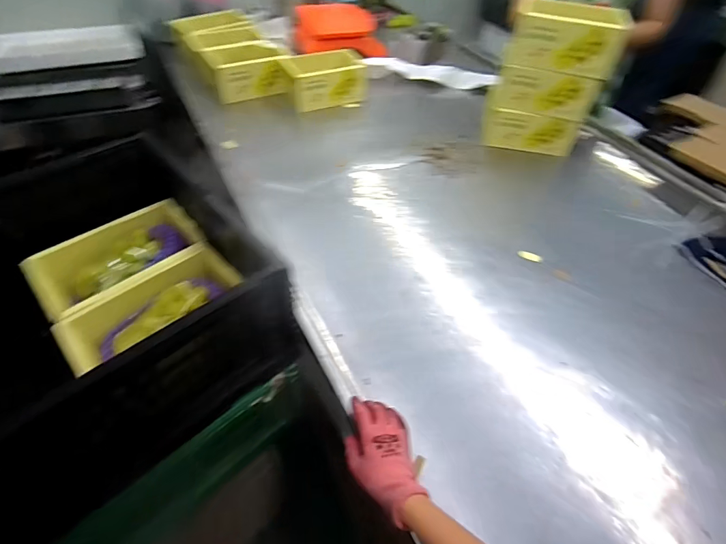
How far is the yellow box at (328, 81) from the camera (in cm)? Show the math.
Endpoints: (286, 85), (366, 75)
Real span ≈ 25.3 cm
Span in the image = √((366 − 286)² + (85 − 75)²) = 81 px
Focal length ≈ 400 px
Depth = focal length × real span / span in the image = 400 × 25.3 / 81 = 124.9 cm
